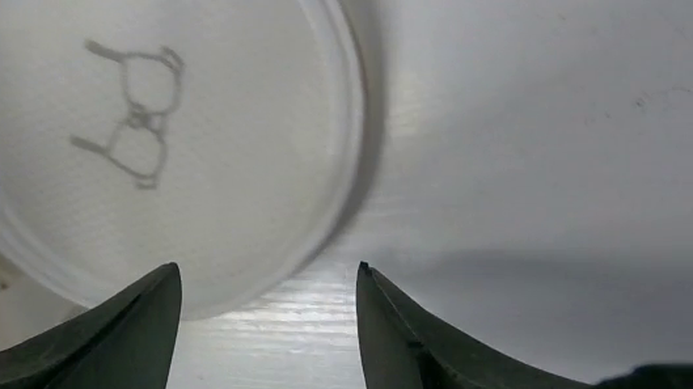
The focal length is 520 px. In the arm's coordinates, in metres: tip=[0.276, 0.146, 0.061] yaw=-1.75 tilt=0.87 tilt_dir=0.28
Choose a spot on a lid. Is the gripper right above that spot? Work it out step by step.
Lid: at (149, 100)
Spot straight below the gripper: (335, 248)
Gap right in the image ~ -0.072 m
Gap up in the image ~ 0.056 m
Image right, in the arm's axes = (cos(yaw), sin(yaw)) = (cos(-1.75), sin(-1.75)) = (-0.178, -0.984)
Image up, in the arm's axes = (-sin(yaw), cos(yaw)) = (0.984, -0.178)
Move = gap right * image right + gap up * image up = -0.072 * (-0.178, -0.984) + 0.056 * (0.984, -0.178) = (0.068, 0.061) m
Goal = tip + move = (0.276, 0.146) + (0.068, 0.061) = (0.344, 0.207) m
Distance to move = sqrt(0.068**2 + 0.061**2) = 0.091 m
Lined up (within 0.02 m)? 0.091 >= 0.02, so no
